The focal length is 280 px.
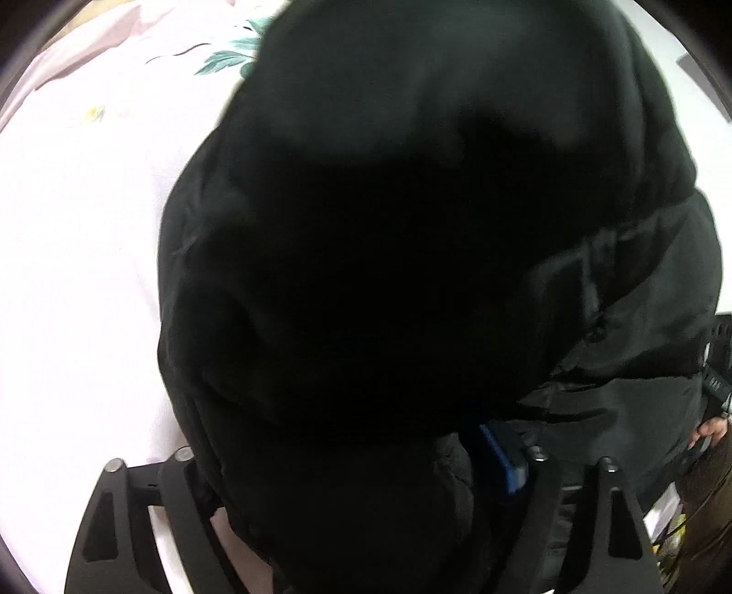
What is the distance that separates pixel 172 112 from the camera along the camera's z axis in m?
0.099

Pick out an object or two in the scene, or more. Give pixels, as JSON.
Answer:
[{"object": "pink sheet", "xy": [82, 274]}]

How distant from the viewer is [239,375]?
0.204ft

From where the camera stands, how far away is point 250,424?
6.6 cm

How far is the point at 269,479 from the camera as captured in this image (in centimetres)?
6.0

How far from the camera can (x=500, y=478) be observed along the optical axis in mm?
64

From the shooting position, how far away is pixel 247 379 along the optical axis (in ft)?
0.203

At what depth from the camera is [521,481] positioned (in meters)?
0.060
